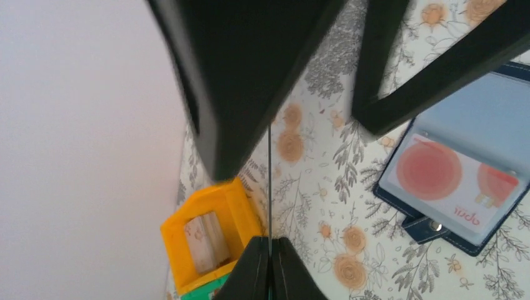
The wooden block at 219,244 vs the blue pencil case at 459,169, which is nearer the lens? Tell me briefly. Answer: The blue pencil case.
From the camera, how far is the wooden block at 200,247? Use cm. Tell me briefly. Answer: 45.1 centimetres, roughly.
